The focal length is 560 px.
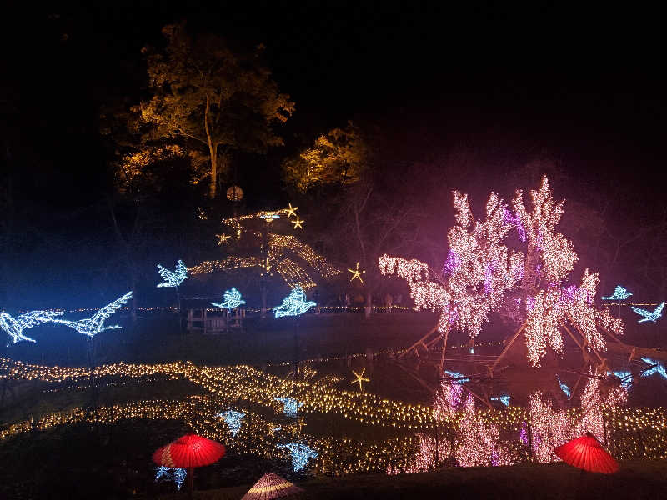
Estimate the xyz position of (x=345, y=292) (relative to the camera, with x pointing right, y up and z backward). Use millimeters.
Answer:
(702, -2493, -32719)

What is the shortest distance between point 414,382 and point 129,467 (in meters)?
9.57

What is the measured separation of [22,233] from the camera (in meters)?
20.1

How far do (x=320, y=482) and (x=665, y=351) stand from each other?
702 inches

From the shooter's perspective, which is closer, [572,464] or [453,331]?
[572,464]

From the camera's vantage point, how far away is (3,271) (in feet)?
65.8

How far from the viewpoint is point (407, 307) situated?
3059 cm

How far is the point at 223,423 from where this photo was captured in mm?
13172

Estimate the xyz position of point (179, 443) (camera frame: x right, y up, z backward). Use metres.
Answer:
(-2.13, -2.68, -7.79)

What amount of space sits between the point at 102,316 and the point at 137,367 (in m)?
2.24

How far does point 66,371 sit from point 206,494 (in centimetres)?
1088

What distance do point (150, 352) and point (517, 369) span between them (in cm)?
1294

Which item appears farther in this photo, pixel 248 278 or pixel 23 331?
pixel 248 278

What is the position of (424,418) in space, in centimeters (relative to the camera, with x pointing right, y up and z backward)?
(219, -406, -1355)

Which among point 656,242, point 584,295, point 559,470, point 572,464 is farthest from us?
point 656,242

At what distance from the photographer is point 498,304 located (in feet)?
63.3

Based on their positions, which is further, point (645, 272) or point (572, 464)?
point (645, 272)

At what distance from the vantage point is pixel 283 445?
38.1ft

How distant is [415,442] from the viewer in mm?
11719

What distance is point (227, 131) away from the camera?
29.8 metres

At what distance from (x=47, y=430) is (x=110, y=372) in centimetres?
496

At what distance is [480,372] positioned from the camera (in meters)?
18.9

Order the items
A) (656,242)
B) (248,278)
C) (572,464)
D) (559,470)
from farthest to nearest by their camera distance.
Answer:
1. (656,242)
2. (248,278)
3. (559,470)
4. (572,464)
